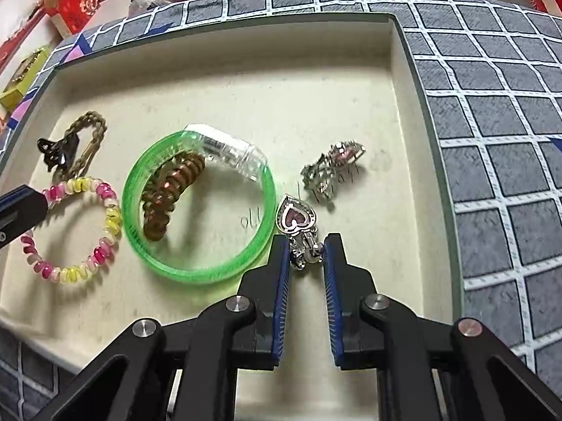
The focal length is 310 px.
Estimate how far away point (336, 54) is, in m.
0.192
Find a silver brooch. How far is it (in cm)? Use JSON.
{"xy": [318, 175], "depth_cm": 14.2}
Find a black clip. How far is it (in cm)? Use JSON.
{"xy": [61, 152], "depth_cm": 16.5}
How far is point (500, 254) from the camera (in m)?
0.125
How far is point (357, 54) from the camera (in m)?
0.191
